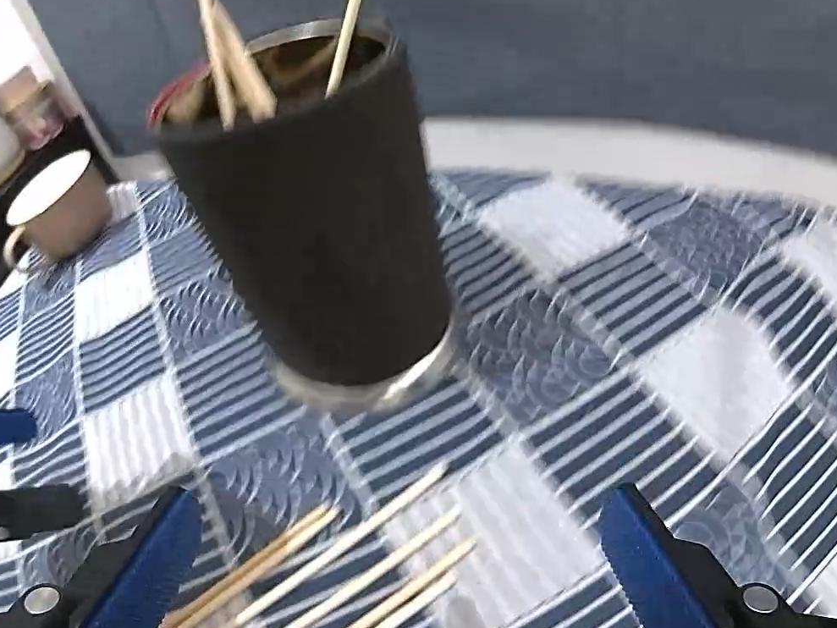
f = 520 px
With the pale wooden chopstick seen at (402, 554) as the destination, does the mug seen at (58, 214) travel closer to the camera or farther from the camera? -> closer
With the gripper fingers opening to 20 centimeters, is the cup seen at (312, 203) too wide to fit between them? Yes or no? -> no
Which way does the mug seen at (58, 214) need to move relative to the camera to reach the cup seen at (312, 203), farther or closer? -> closer
